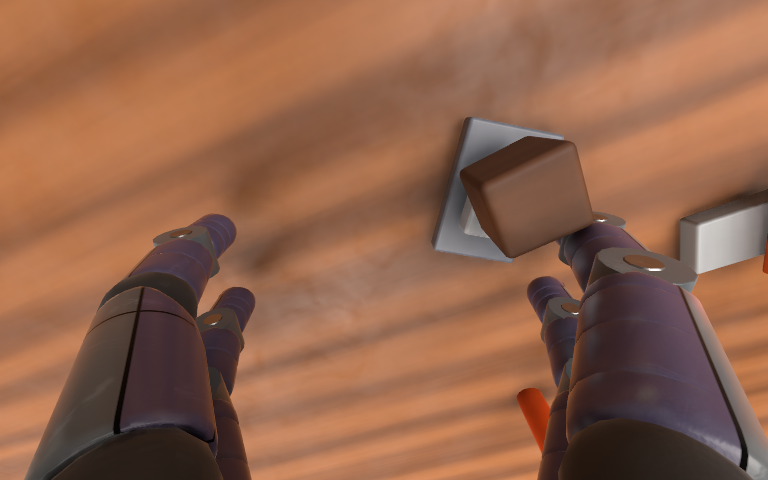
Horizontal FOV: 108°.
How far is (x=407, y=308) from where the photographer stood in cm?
19.1

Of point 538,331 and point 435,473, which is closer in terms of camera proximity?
point 538,331

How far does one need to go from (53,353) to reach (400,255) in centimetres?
26.8

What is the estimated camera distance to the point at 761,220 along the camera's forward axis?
0.152 m

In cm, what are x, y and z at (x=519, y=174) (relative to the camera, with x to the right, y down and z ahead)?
(4.6, -2.2, 9.5)

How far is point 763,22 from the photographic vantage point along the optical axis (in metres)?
0.127

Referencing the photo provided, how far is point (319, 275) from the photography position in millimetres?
181

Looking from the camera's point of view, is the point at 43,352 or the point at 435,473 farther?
the point at 435,473

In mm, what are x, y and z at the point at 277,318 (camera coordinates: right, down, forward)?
(-74, 54, 195)

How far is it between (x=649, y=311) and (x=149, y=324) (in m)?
0.105

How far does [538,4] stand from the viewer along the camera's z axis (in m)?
0.125

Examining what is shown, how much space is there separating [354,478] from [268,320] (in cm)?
19.7

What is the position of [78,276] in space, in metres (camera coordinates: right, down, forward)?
(-0.198, 0.024, 0.182)

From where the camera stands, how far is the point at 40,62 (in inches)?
5.28

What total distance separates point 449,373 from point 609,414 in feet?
0.620

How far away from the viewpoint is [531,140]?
11.1 cm

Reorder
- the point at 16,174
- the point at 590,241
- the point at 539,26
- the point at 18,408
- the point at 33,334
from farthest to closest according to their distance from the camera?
the point at 18,408
the point at 33,334
the point at 16,174
the point at 539,26
the point at 590,241

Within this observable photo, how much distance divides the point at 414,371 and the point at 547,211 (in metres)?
0.163

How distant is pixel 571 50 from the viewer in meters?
0.131

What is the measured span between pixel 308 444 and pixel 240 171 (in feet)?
0.790

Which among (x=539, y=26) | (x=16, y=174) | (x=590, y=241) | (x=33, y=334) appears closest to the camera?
(x=590, y=241)

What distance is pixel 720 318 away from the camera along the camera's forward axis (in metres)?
0.193

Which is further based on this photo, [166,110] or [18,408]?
[18,408]
